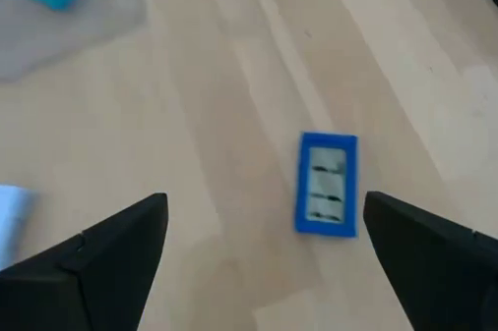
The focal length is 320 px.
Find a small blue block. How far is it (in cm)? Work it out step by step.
Location: (327, 164)
Edges: (325, 234), (332, 133)
Apparent size = sqrt((332 - 325)^2 + (234 - 133)^2) = 101 px
Actual size ≈ 6.3 cm
Depth = focal length * actual size / apparent size = 320 * 6.3 / 101 = 20.0 cm
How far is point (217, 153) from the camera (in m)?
0.220
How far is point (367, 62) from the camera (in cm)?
23.0
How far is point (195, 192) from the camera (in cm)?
21.4
